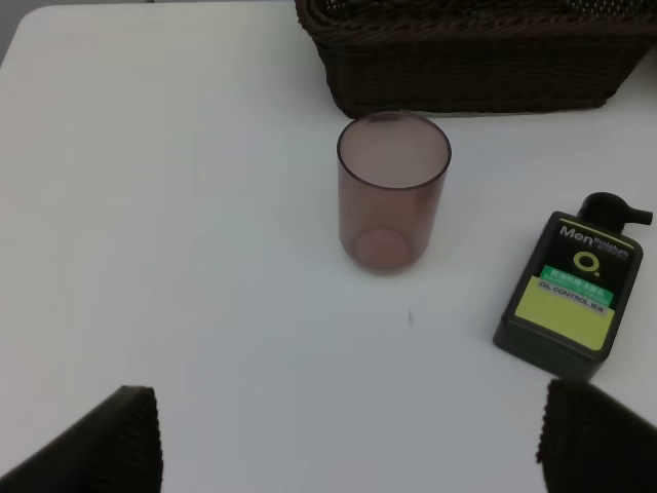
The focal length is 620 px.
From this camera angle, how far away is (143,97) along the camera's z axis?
22.67 inches

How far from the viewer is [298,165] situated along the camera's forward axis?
52.1cm

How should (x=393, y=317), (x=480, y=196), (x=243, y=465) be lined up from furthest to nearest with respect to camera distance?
(x=480, y=196) → (x=393, y=317) → (x=243, y=465)

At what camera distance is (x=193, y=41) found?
24.74 inches

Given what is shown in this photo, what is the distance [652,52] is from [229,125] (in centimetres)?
41.2

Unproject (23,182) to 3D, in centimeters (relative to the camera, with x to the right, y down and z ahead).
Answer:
(-24.5, -4.9, 51.0)

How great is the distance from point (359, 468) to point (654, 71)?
469mm

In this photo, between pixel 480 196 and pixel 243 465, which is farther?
pixel 480 196

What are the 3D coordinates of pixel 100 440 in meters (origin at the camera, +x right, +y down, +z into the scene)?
(-0.033, 0.029, 0.093)

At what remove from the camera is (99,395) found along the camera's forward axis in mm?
395

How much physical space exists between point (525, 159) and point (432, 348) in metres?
0.200

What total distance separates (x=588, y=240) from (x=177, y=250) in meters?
0.290

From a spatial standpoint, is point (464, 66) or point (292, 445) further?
point (464, 66)

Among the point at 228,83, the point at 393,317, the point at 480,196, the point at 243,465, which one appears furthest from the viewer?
the point at 228,83

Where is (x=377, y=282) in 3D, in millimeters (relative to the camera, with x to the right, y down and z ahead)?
(36, 29, 447)

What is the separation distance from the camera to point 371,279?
1.473 ft

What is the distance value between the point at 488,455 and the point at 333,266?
0.165 meters

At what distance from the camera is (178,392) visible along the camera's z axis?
0.396 m

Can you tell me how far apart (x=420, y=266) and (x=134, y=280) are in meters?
0.206

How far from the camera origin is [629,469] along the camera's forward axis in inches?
3.62

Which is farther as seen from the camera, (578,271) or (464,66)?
(464,66)

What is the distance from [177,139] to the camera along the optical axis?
54.1cm

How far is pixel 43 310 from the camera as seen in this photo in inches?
17.11
